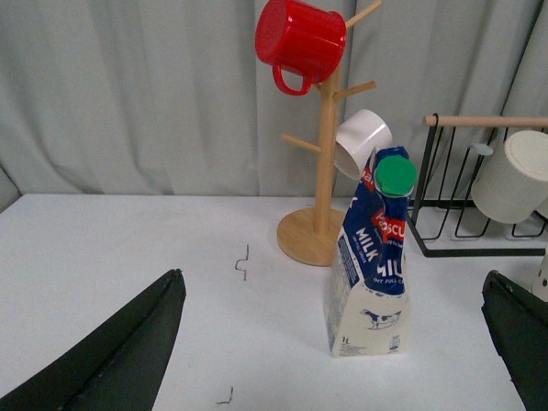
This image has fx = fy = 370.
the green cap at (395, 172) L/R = right
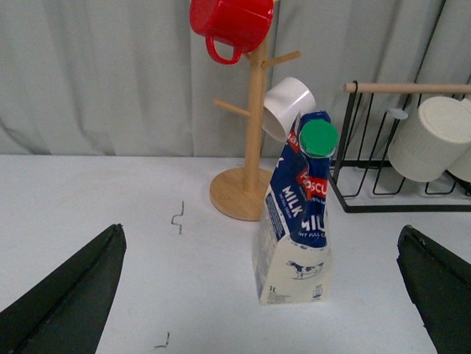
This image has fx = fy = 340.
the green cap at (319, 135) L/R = right
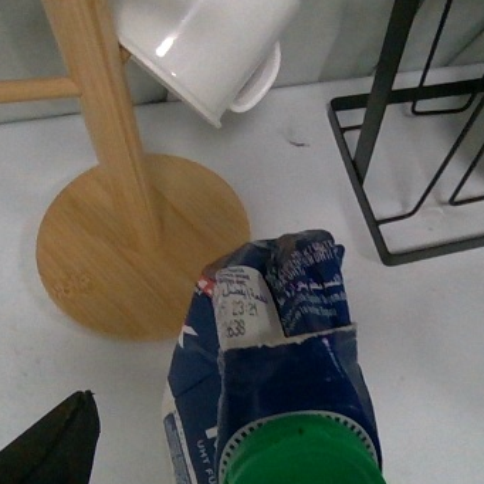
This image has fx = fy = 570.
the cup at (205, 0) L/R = left
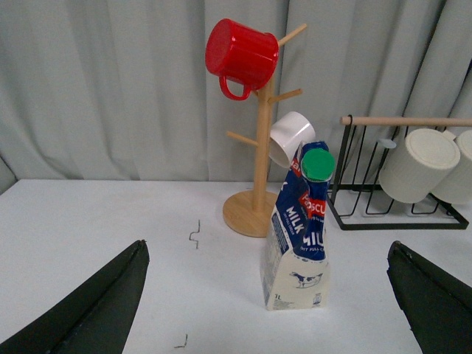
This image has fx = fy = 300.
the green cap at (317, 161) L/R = right
